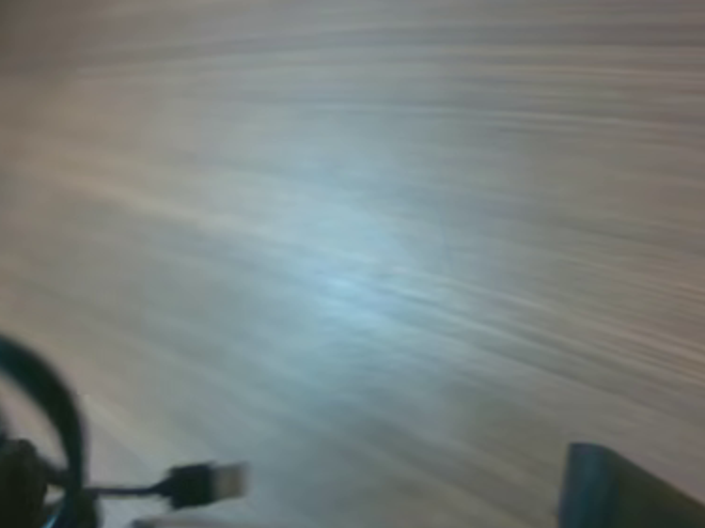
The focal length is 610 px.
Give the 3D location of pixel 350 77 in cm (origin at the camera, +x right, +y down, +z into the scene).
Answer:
(-0.2, -12.2, 39.6)

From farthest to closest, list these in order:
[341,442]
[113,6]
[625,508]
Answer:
[113,6]
[341,442]
[625,508]

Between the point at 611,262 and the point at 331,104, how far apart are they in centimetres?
20.2

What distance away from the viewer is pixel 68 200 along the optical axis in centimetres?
51.0

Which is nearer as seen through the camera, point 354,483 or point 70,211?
point 354,483

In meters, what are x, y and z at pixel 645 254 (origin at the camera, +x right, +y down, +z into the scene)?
(0.129, -0.004, 0.276)

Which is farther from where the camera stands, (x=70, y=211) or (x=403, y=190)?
(x=70, y=211)

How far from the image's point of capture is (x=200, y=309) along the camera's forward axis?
394 mm

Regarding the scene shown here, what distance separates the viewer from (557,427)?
0.271 m

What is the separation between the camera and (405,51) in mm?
380

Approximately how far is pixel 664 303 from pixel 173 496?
0.212 meters

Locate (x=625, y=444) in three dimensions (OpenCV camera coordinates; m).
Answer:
(0.111, 0.074, 0.257)

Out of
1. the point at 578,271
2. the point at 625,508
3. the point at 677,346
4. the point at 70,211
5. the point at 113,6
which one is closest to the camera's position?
the point at 625,508

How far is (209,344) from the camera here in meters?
0.380

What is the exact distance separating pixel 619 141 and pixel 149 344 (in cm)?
30.8

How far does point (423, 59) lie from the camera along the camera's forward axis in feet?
1.217

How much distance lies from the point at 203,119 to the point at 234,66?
47 mm

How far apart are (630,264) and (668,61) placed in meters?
0.103

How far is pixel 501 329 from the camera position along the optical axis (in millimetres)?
296

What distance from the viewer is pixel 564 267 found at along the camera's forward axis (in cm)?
29.2

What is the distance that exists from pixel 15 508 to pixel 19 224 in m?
0.526

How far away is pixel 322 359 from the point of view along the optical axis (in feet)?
1.107
